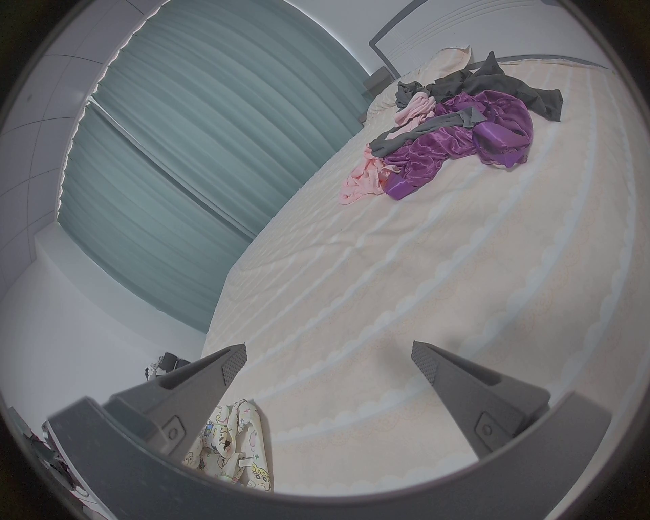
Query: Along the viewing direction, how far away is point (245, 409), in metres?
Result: Its depth is about 0.235 m.
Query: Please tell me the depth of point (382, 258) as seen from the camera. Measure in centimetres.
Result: About 25.2 cm from the camera.
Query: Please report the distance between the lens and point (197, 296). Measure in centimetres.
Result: Approximately 174.5 cm.
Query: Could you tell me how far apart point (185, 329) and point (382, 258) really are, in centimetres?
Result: Looks like 260.3 cm.
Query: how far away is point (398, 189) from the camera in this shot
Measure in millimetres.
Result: Roughly 285 mm from the viewpoint.
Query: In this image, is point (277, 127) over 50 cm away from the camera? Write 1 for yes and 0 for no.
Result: 1
